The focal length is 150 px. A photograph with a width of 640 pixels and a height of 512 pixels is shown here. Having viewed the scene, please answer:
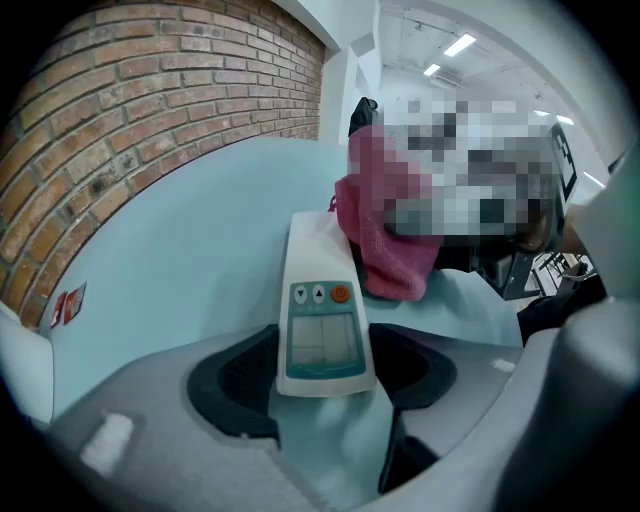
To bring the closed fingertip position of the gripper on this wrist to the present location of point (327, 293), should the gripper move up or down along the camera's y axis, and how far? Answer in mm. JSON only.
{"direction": "up", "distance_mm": 24}

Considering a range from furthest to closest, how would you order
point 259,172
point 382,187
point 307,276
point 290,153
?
point 290,153, point 259,172, point 307,276, point 382,187

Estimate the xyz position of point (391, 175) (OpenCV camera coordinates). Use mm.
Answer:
(45, -50, 88)

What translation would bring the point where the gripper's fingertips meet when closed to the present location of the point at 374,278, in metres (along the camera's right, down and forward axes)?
(0.032, -0.033, 0.003)

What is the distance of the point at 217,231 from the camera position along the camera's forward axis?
160 mm

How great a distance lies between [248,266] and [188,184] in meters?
0.287

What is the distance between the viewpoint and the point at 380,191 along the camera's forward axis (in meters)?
0.093

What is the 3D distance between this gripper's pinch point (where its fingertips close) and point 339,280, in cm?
3.3

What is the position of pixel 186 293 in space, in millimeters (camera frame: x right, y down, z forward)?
(-125, 38, 108)

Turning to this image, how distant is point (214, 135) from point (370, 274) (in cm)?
64.5

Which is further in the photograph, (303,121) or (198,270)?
(303,121)

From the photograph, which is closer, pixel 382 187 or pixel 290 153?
pixel 382 187

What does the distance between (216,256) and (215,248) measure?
0.012m

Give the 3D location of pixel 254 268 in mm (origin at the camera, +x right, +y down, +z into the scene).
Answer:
(-65, 15, 134)

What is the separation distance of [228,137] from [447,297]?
0.751m

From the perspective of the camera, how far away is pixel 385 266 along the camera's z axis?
102mm

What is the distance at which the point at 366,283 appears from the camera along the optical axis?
0.391ft

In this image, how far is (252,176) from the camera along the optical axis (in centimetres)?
26.3

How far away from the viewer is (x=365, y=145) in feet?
0.293

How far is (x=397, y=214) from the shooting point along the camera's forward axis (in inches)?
3.58

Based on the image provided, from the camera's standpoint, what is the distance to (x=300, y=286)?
0.355ft

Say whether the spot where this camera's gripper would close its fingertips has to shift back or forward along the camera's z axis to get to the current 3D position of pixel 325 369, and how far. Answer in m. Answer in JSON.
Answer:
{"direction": "back", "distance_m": 0.030}

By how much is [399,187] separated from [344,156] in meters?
0.383

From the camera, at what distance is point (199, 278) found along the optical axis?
0.119 m

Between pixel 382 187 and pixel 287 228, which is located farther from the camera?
pixel 287 228

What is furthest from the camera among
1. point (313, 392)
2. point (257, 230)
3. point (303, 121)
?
point (303, 121)

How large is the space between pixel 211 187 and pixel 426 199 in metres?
0.323
